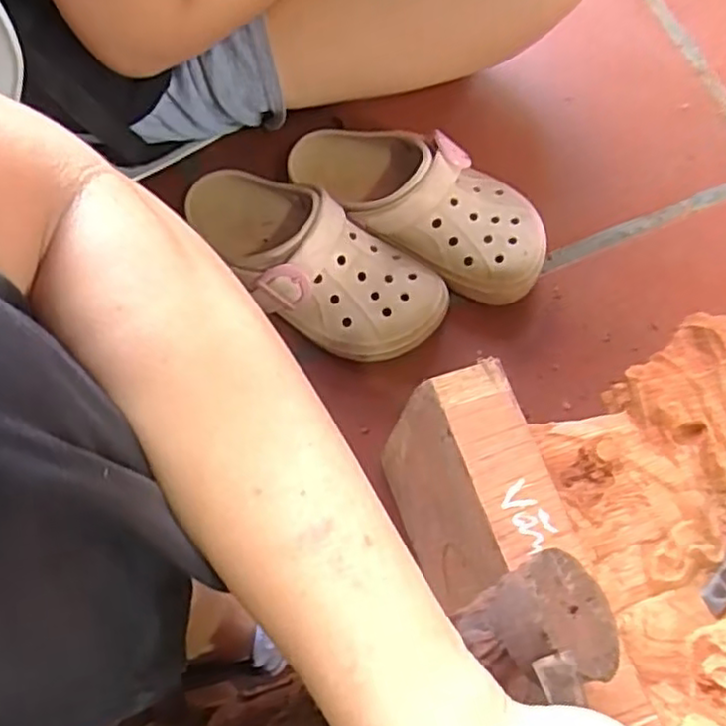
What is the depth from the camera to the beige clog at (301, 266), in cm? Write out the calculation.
Edge pixels: (196, 181), (422, 343)
Actual size across the view ≈ 23.3 cm
Size in pixels = √((422 − 196)² + (343 − 181)²) = 278 px
Focal length ≈ 670 px
Distance = focal length × actual size ÷ size in pixels = 670 × 23.3 ÷ 278 = 56.2 cm
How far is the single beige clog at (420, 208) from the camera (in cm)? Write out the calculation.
Edge pixels: (304, 134), (532, 288)
Actual size across the view ≈ 24.3 cm
Size in pixels = √((532 − 304)² + (288 − 134)²) = 275 px
Distance = focal length × actual size ÷ size in pixels = 670 × 24.3 ÷ 275 = 59.2 cm
